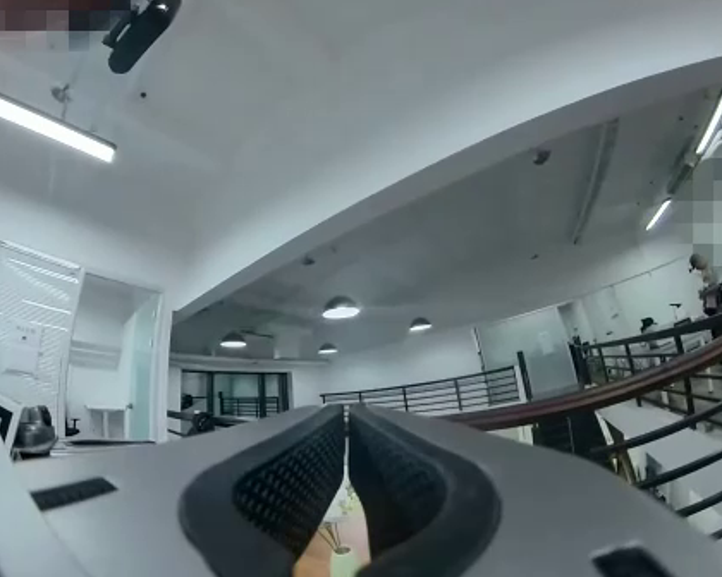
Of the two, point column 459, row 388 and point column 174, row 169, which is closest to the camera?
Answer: point column 174, row 169
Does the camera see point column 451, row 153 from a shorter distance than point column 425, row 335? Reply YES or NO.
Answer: YES
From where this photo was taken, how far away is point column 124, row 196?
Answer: ~2.48 m
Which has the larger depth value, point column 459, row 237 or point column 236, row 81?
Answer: point column 459, row 237
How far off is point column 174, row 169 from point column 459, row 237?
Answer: ~4.71 m
